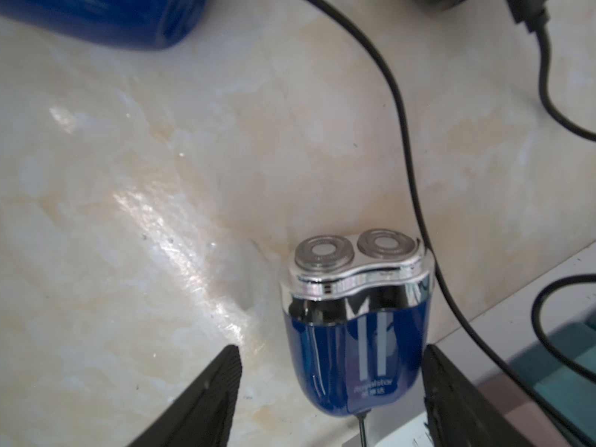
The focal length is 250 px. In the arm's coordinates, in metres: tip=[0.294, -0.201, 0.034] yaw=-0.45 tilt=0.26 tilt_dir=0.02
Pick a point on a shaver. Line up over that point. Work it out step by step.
Shaver: pixel (355, 325)
Where the gripper would land: (331, 359)
Error right in the image ~ 0.006 m
Error up in the image ~ 0.023 m
Image right, in the arm's axes = (cos(yaw), sin(yaw)) = (cos(-0.45), sin(-0.45)) = (0.900, -0.435)
Image up, in the arm's axes = (-sin(yaw), cos(yaw)) = (0.435, 0.900)
Move = error right * image right + error up * image up = 0.006 * (0.900, -0.435) + 0.023 * (0.435, 0.900) = (0.015, 0.018) m
Goal = tip + move = (0.294, -0.201) + (0.015, 0.018) = (0.309, -0.183) m
Distance to move = sqrt(0.015**2 + 0.018**2) = 0.023 m
Lined up already (within 0.02 m)? 0.023 >= 0.02, so no
